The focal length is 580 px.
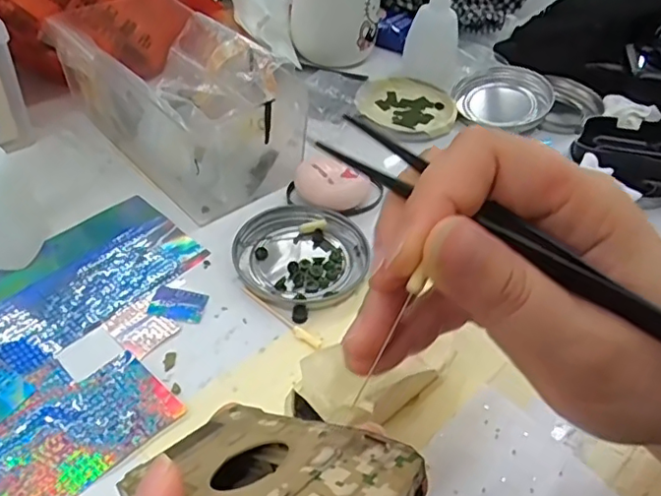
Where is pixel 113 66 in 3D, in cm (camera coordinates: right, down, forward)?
(-13.0, -10.9, 34.9)

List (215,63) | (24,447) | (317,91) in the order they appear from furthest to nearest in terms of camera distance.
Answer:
1. (317,91)
2. (215,63)
3. (24,447)

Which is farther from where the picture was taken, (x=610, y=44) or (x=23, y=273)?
(x=610, y=44)

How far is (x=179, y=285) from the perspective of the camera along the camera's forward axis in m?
0.329

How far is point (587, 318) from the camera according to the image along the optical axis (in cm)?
15.3

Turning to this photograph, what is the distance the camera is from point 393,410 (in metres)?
0.279

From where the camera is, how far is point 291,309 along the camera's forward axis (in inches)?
12.49

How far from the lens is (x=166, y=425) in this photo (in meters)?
0.268

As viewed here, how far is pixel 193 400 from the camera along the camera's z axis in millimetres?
278

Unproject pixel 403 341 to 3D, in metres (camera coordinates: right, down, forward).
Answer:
(0.023, 0.030, 0.185)

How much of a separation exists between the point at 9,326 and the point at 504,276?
0.852 ft

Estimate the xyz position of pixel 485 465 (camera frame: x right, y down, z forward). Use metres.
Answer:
(0.071, 0.099, 0.264)

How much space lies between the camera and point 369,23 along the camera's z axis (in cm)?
49.1

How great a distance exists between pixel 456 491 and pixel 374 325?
0.424ft

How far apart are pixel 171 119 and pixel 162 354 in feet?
0.421

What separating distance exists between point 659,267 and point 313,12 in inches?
16.07

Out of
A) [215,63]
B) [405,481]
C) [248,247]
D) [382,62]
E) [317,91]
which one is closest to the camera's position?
[405,481]

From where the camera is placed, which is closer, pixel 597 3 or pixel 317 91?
pixel 317 91

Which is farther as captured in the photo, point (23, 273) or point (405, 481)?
point (23, 273)

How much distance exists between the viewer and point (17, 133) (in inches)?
15.76

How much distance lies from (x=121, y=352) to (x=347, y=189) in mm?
165

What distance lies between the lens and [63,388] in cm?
27.8

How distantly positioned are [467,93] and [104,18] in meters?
0.296
